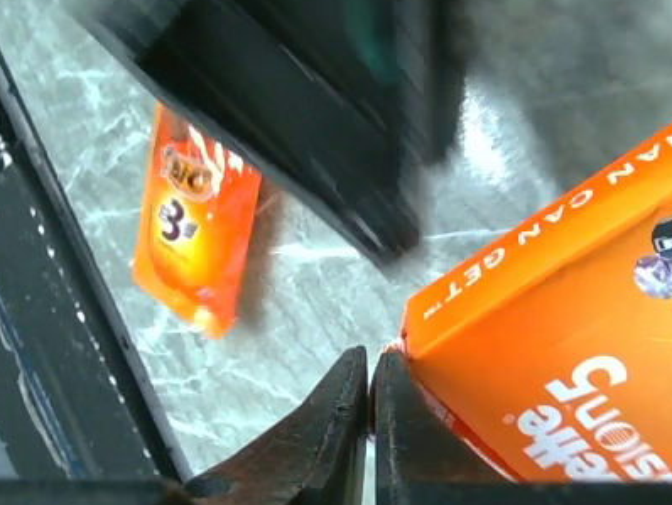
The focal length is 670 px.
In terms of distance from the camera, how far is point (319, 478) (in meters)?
0.08

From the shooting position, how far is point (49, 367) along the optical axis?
1.252 ft

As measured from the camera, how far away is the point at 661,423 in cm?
14.0

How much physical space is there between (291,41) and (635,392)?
103 mm

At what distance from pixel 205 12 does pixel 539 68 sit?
12.4cm

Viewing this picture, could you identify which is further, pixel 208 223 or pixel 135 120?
pixel 135 120

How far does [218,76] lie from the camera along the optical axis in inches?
5.51

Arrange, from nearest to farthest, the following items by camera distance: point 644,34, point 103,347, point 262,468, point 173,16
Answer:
point 262,468
point 173,16
point 644,34
point 103,347

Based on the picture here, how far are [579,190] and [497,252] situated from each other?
0.071 ft

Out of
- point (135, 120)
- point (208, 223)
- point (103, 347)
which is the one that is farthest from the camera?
point (103, 347)

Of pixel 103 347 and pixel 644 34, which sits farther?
pixel 103 347

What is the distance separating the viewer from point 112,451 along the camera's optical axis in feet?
1.19

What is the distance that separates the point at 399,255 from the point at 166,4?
0.238 ft

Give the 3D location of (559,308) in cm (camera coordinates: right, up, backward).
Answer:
(4.5, -1.1, -13.0)

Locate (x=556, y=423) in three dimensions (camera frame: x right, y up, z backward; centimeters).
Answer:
(4.9, -3.8, -14.3)

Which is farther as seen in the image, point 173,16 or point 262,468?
point 173,16

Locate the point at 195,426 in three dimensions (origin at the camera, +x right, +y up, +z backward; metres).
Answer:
(-0.068, -0.085, -0.328)

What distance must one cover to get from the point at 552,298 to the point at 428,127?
4.5 centimetres

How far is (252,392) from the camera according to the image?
304 millimetres

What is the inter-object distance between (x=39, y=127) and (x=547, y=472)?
0.32 meters

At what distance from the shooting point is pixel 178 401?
13.03 inches

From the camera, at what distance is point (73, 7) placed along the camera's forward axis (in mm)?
337

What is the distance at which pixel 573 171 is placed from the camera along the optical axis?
0.21 meters
